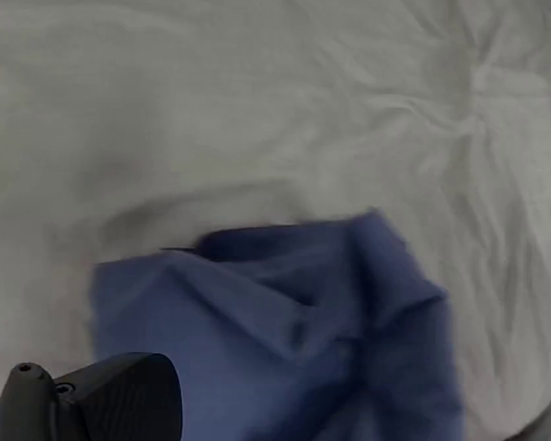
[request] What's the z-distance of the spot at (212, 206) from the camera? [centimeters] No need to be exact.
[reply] About 26 centimeters.
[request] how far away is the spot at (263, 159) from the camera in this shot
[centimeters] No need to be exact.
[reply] About 28 centimeters from the camera.
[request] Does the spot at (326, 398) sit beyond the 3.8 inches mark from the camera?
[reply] yes
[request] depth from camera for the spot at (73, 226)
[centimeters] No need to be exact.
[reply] It's about 22 centimeters away.
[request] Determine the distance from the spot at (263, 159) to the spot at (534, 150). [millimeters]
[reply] That's roughly 392 millimeters.
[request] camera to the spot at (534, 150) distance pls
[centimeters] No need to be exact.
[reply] 43 centimeters from the camera.
